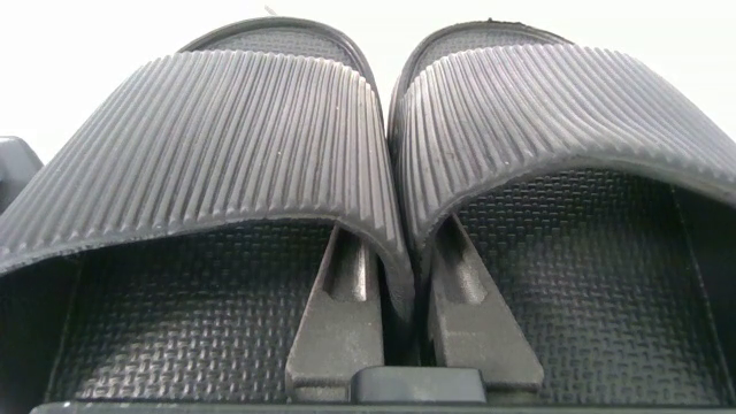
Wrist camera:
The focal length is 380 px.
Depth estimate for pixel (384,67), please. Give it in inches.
Its depth is about 13.8 in.
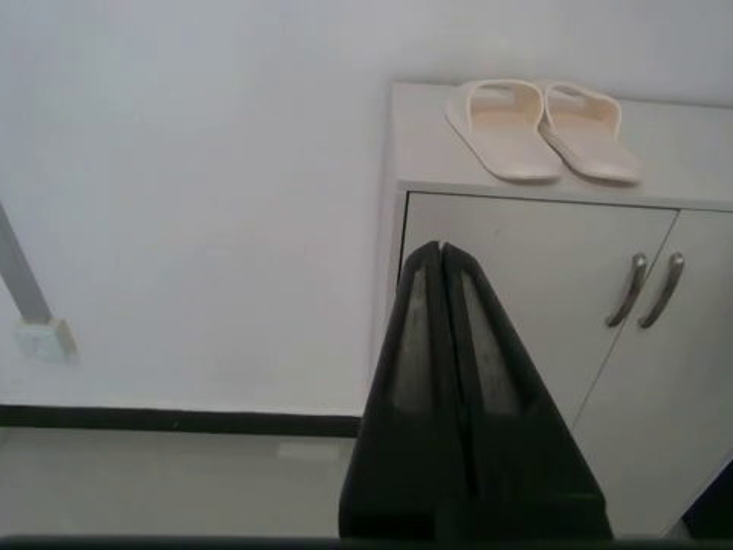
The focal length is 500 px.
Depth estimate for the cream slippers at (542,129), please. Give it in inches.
Its depth is about 16.9 in.
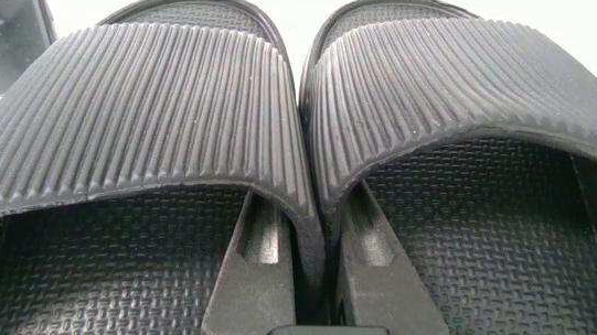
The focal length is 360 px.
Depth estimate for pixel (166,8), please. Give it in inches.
Its depth is about 5.6 in.
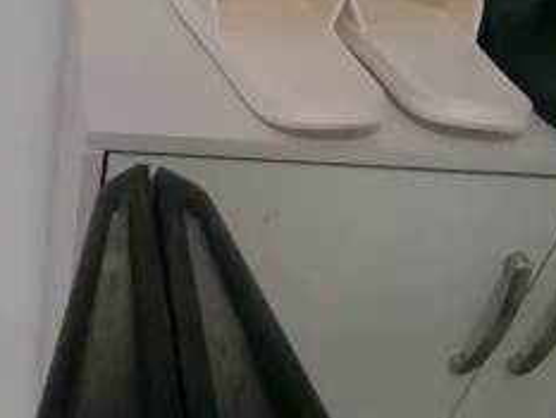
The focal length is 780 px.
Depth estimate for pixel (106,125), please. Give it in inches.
Its depth is about 12.0 in.
